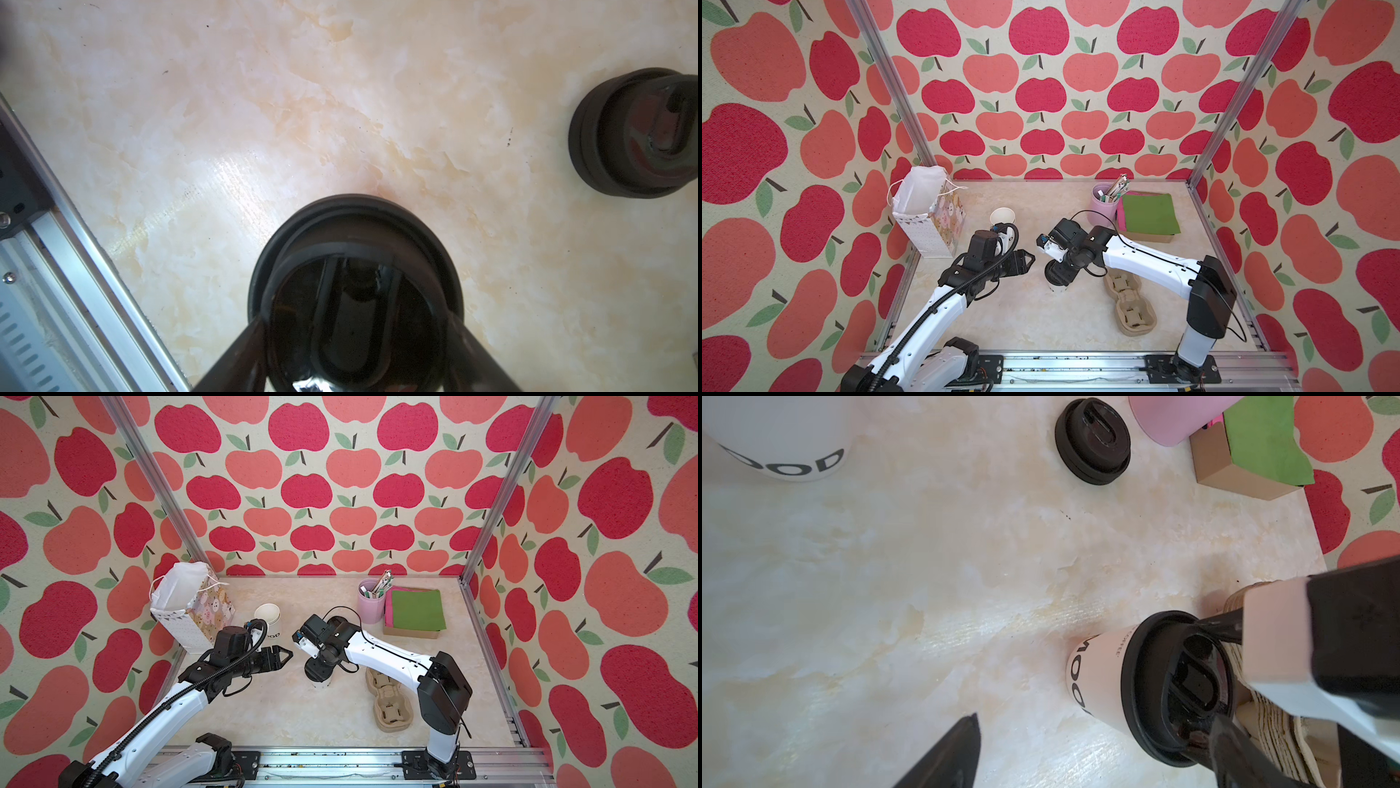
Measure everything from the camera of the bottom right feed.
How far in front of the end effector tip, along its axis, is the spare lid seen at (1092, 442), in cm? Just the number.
26.2
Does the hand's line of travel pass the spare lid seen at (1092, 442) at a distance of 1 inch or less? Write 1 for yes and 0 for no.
0
